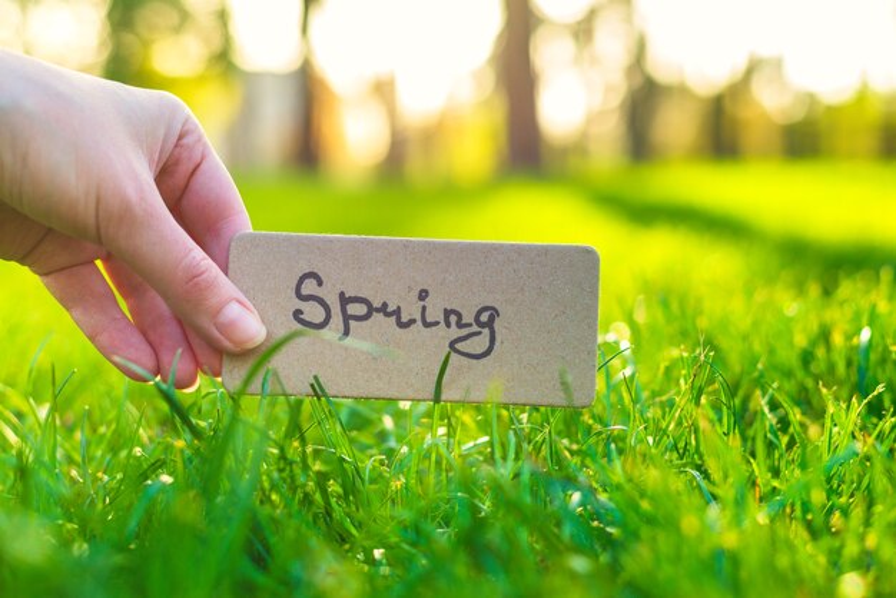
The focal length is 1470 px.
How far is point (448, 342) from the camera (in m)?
0.463
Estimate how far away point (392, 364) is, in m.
0.461
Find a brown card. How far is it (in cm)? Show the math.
Location: (421, 316)
Endpoints: (246, 296), (596, 331)
Apparent span = √((596 − 246)² + (331 − 296)²) = 352 px
Real span ≈ 11.1 cm
Distance from the camera = focal length × real span ÷ apparent span = 1470 × 11.1 ÷ 352 = 46.4 cm
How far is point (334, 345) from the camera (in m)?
0.463
